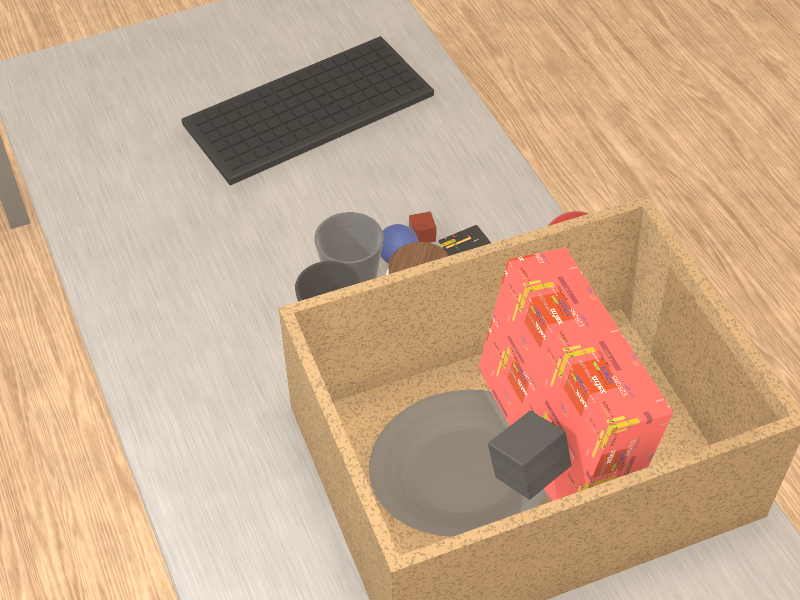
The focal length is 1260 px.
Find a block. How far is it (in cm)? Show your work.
Position in the image: (530, 454)
Edges: (499, 479), (560, 429)
Apparent size = √((560 - 499)² + (479 - 429)²) = 79 px
True size ≈ 7.3 cm
Distance from the camera = focal length · true size / apparent size = 1260 · 7.3 / 79 = 116.4 cm
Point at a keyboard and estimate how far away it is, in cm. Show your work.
Position in the image: (305, 109)
Edges: (204, 152), (407, 63)
Apparent size = √((407 - 204)² + (152 - 63)²) = 222 px
True size ≈ 30.0 cm
Distance from the camera = focal length · true size / apparent size = 1260 · 30.0 / 222 = 170.3 cm
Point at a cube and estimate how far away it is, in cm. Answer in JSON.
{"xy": [423, 226], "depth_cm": 147.2}
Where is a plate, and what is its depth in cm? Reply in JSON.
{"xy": [444, 465], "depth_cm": 127.1}
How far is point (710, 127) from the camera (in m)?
2.76
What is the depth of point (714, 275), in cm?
249.1
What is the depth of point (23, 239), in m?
2.56
